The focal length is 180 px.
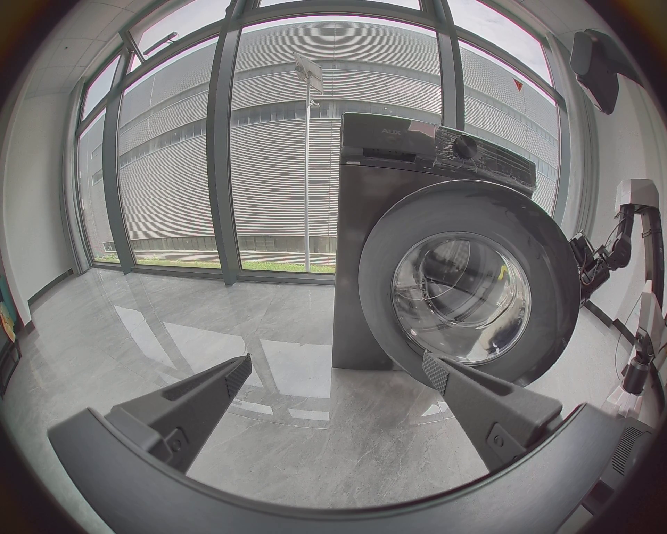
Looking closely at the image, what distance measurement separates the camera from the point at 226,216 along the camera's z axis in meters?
1.111

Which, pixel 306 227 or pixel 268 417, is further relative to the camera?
pixel 306 227

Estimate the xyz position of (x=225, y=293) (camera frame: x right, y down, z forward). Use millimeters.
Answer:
(-756, 190, 1150)

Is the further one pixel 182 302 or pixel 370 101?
pixel 182 302

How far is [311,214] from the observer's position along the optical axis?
117.9 centimetres

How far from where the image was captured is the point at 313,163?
103.9cm

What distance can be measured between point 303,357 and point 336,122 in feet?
4.252

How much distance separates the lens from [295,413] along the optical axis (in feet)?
1.653

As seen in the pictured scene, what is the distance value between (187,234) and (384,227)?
160.5cm

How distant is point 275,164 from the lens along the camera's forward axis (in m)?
1.046

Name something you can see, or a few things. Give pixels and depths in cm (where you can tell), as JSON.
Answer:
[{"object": "lamp post", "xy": [305, 161], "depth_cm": 103.1}, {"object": "grey building", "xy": [272, 181], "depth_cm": 109.3}, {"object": "dark fitting", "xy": [596, 63]}]

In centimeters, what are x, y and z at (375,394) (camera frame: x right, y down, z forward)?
(15.5, 47.4, 58.0)

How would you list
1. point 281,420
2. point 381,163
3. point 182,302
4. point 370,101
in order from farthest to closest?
point 182,302 → point 370,101 → point 281,420 → point 381,163

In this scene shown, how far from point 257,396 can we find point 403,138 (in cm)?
90.0

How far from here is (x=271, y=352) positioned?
749mm

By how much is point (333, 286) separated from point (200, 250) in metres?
1.152

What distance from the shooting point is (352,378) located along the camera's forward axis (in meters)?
0.647

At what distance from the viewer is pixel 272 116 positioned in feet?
2.976
